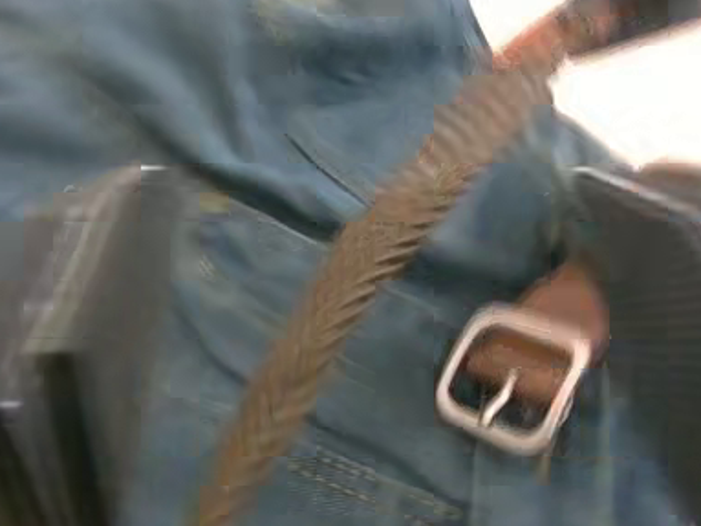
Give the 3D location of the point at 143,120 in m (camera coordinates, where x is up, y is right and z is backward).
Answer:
(0.061, -0.088, -0.297)

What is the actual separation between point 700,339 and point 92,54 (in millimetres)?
288

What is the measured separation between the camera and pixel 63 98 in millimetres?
290

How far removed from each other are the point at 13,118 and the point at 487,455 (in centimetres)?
22.2

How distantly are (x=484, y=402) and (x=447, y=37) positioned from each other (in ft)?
0.656

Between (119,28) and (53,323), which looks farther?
(119,28)

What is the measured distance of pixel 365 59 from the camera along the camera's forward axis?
35.0 cm

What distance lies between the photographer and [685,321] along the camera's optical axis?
0.258ft

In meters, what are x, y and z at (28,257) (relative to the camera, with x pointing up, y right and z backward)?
(0.001, -0.033, -0.071)

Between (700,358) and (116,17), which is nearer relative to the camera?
(700,358)

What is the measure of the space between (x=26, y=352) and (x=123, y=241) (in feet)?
0.062

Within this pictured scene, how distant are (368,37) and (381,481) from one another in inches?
8.26

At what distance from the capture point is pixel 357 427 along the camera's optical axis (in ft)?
0.857

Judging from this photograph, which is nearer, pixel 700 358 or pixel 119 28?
pixel 700 358

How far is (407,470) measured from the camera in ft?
0.849

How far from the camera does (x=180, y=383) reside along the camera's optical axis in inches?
9.81

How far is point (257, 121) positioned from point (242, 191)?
3.6 centimetres

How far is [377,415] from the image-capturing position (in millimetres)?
266

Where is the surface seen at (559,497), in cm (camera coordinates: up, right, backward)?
(-8.1, 7.3, -26.4)

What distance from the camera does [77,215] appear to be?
0.077 metres

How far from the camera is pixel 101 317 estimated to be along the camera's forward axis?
0.069 m
